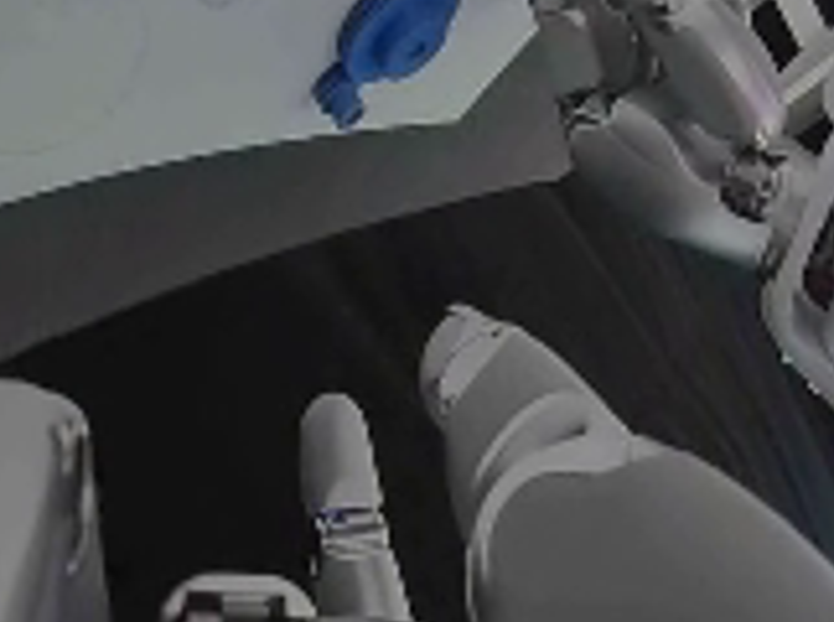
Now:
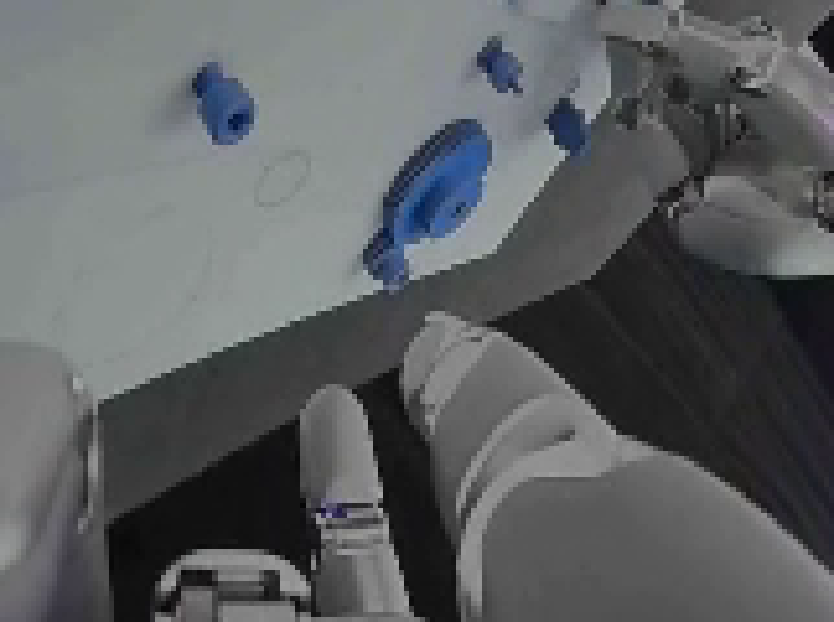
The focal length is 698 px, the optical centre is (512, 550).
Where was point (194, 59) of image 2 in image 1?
out of view
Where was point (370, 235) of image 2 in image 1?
[323, 65]
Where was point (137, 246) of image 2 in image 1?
[67, 22]
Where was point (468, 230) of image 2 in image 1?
[428, 82]
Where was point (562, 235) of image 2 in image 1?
[529, 122]
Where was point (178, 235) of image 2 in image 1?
[113, 19]
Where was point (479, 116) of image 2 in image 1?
out of view
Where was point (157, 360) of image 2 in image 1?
[85, 161]
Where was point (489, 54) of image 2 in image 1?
out of view
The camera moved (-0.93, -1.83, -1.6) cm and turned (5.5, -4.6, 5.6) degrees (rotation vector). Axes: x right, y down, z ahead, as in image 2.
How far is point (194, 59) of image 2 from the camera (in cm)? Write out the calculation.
Same point in image 1: out of view, so can't triangulate
Estimated depth ≈ 14.3 cm
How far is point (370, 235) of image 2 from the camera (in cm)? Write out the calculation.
Same point in image 1: (323, 65)
Lens distortion: too large to triangulate
Estimated depth ≈ 31.9 cm
